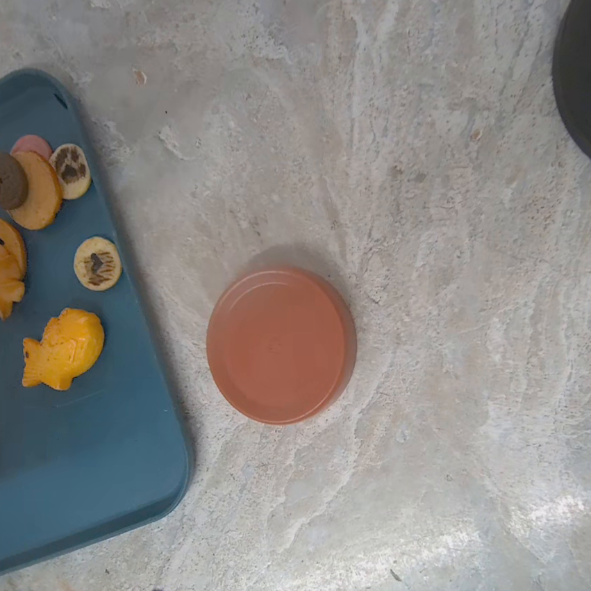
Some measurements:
the lid at (x=281, y=340), width -> About 8.5 cm
